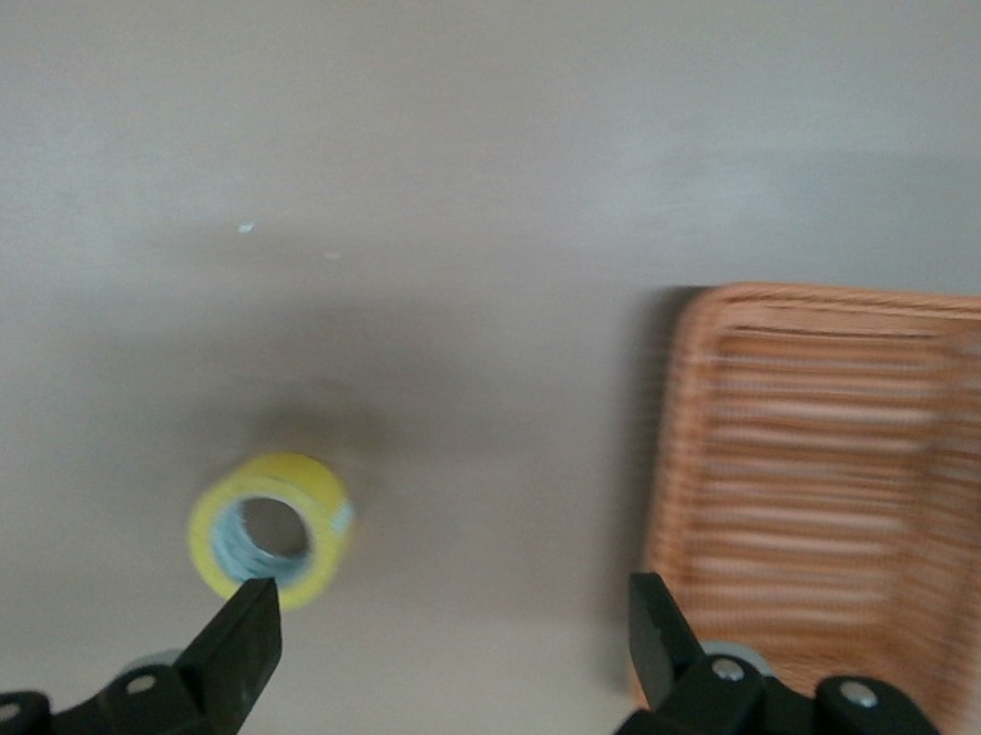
| forward gap from the jaw tips along the gripper's pointing direction to the basket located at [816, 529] | 275mm |
| Euclidean distance to the tape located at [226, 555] from fingertips | 340mm |
| the basket left or right of hand | right |
